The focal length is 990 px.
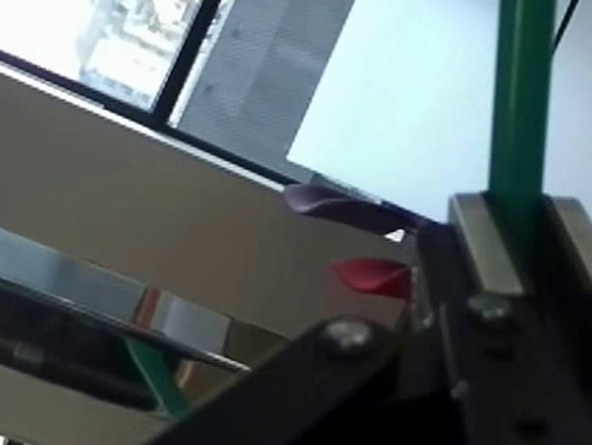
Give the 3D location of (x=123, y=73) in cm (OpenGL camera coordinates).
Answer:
(-60.3, 52.7, -346.8)

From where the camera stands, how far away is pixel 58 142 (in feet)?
10.669

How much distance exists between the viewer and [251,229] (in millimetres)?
3438

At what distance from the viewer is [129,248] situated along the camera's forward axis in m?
3.348

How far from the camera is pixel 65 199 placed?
10.760 feet

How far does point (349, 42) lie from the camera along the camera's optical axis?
9.943 feet

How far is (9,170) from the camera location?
10.587ft

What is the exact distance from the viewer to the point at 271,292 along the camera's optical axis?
11.426 ft

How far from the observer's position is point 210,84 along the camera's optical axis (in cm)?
358.9

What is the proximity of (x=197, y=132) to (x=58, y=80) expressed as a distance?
1.719 ft

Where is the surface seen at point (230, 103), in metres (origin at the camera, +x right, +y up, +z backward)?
(-0.237, 0.439, -3.620)

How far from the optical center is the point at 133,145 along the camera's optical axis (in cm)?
330.8

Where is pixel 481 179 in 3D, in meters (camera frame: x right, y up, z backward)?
(0.345, 0.082, -1.827)
